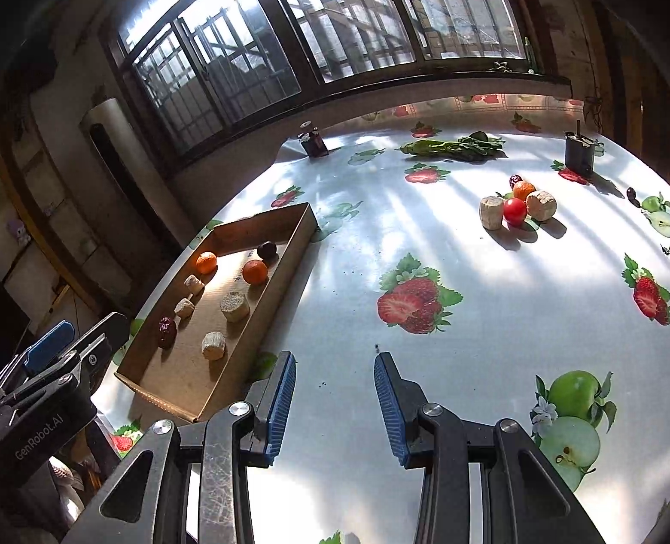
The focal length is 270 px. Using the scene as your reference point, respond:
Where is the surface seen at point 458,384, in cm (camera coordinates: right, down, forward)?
(8.6, 7.7, 15.6)

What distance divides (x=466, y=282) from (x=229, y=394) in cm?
23.0

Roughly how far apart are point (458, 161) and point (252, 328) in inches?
16.24

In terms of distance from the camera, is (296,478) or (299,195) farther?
(299,195)

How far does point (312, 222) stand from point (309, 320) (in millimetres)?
159

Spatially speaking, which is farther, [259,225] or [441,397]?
[259,225]

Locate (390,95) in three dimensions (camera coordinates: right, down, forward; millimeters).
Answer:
(268, -864, 1049)

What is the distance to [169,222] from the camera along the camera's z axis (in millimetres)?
1679

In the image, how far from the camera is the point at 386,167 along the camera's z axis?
1.491ft

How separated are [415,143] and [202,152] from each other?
1729mm

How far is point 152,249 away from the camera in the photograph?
67.57 inches

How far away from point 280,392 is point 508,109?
0.739 m

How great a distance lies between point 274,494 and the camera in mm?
134

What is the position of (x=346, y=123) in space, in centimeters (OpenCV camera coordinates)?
(3.3, -42.8, 67.3)

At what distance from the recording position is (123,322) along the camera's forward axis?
0.112m

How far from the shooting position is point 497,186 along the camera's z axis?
1.004ft

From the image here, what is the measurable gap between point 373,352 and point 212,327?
0.198m

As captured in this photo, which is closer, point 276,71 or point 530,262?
point 530,262

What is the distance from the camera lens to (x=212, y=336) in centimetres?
24.2

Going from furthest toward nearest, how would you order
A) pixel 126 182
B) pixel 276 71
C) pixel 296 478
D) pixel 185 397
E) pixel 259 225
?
1. pixel 126 182
2. pixel 276 71
3. pixel 259 225
4. pixel 185 397
5. pixel 296 478

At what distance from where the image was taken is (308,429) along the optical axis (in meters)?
0.169

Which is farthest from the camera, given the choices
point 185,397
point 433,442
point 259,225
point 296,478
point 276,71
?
point 276,71

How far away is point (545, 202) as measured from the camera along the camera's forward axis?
0.215 m
